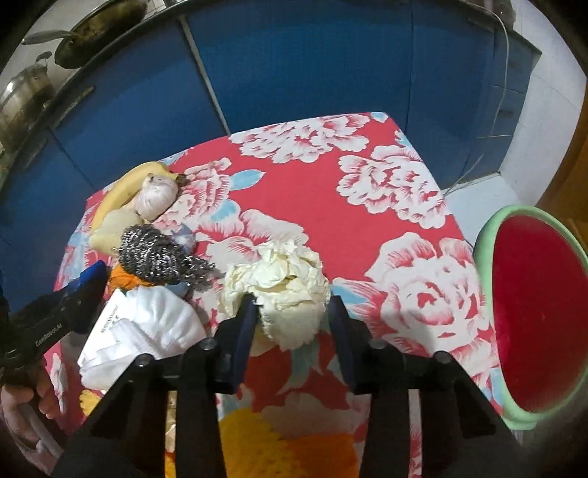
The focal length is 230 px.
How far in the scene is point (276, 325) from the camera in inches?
4.31

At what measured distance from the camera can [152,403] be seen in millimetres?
50

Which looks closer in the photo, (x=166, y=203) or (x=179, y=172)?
(x=166, y=203)

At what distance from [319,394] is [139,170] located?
1.029 ft

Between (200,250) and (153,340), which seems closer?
(153,340)

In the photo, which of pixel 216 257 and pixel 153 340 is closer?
pixel 153 340

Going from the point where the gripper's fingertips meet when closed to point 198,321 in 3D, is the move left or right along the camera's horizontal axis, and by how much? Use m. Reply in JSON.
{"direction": "left", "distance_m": 0.062}

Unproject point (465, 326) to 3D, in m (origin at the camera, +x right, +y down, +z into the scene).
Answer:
(0.114, 0.055, 0.109)

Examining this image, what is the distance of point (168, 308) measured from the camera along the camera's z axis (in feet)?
0.380

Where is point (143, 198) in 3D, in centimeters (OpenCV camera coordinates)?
(-15.7, -4.7, 19.6)

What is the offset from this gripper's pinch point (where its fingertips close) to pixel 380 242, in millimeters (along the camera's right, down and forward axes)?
(63, -37, 27)

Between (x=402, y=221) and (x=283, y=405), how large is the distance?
0.154 metres

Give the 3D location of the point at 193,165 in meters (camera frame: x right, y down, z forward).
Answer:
(-0.128, -0.101, 0.260)

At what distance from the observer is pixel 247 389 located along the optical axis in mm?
118

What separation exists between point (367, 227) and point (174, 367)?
15.2 cm

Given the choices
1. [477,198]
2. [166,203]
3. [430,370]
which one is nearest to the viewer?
[430,370]

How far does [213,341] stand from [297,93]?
470mm

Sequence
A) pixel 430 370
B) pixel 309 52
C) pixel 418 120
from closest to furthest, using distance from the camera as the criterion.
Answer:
pixel 430 370, pixel 309 52, pixel 418 120

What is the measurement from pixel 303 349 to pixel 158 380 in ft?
0.288

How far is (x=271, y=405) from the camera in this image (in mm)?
110

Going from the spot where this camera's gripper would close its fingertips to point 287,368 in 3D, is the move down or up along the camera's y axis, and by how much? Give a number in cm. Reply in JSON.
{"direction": "down", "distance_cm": 3.9}

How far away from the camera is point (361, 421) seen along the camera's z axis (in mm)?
96

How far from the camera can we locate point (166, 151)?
1.355 ft

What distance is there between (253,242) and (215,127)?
362 mm

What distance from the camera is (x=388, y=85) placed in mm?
398

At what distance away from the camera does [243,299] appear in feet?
0.367

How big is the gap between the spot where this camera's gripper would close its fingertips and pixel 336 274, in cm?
3.8
